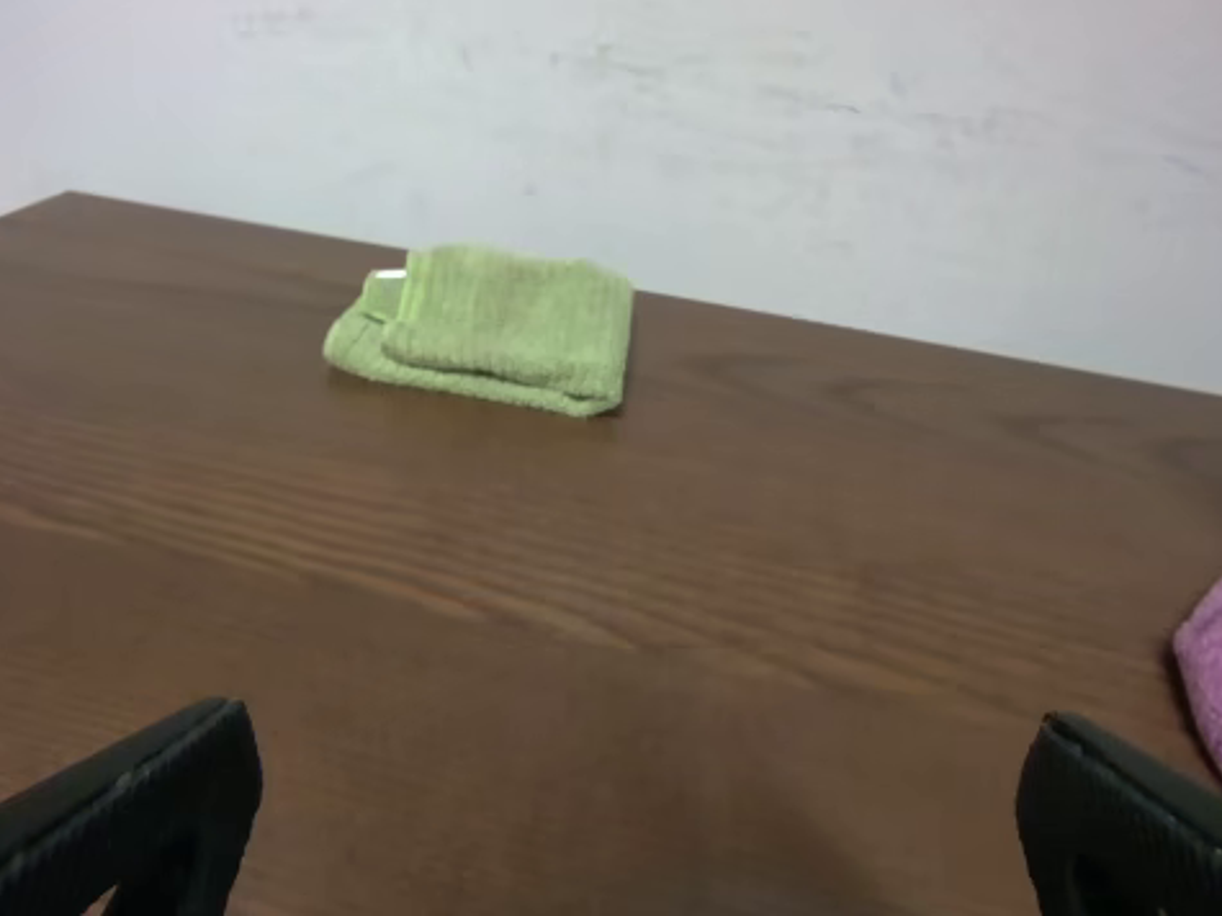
approx. length of the cloth seen at (500,325)	6.2 inches.
